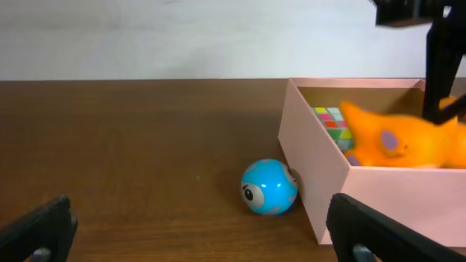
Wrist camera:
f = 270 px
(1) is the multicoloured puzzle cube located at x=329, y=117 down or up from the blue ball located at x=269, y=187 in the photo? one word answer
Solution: Up
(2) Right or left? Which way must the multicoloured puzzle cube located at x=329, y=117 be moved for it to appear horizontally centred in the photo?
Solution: Left
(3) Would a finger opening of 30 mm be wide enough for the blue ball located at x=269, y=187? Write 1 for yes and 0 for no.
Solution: 0
